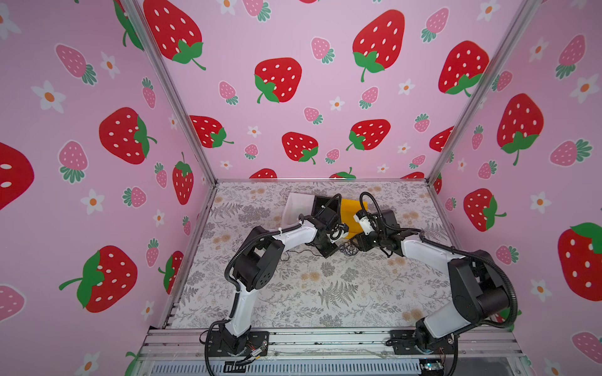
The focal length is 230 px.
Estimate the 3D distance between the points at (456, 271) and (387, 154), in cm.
78.8
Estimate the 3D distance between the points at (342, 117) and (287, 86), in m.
0.267
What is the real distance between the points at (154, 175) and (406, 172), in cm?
116.5
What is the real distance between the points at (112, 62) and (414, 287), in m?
1.218
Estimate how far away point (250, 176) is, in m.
1.259
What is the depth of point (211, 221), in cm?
106.8
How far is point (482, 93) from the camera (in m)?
0.886
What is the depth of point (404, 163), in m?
1.194
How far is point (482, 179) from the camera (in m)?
0.900
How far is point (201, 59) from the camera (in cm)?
82.2
